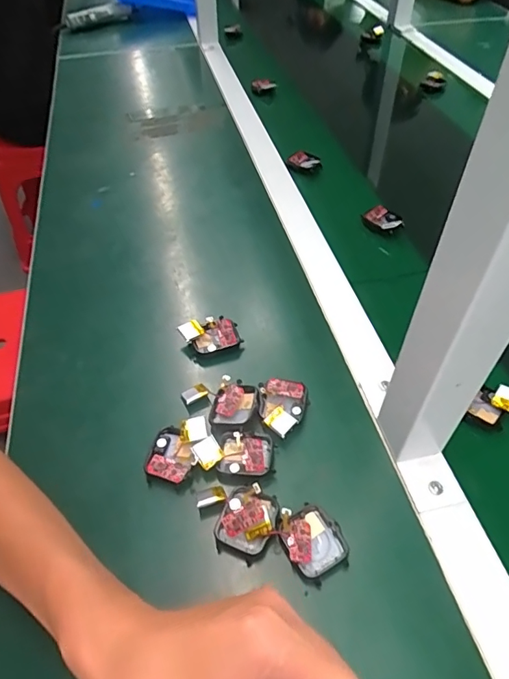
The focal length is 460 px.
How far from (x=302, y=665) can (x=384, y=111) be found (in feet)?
4.086

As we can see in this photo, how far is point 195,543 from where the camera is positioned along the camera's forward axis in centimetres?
33.3

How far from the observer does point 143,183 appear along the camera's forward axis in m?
0.643

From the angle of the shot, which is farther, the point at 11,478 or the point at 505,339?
the point at 11,478

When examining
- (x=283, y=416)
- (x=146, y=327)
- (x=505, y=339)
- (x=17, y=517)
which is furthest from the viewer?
(x=146, y=327)

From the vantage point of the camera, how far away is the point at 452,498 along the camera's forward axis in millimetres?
345

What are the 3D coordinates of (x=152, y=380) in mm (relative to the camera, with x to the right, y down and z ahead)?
(-92, 38, 423)

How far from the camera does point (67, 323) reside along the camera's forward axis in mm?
461

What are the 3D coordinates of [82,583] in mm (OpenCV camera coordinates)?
(-95, 135, 257)

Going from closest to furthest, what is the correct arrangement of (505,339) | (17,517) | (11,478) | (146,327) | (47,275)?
(505,339)
(17,517)
(11,478)
(146,327)
(47,275)

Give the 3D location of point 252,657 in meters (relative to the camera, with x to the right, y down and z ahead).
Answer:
(-0.001, 0.142, 0.206)

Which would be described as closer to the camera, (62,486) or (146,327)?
(62,486)

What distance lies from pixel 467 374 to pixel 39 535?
0.904 feet

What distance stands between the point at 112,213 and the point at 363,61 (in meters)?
1.220

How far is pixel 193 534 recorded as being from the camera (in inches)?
13.29

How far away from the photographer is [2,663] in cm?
28.4

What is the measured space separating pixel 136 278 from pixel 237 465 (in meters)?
0.249

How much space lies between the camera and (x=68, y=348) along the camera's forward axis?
0.436m

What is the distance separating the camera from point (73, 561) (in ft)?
0.871

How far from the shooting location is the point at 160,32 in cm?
101.4

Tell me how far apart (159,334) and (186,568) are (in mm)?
215

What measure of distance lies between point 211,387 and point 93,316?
0.471 ft
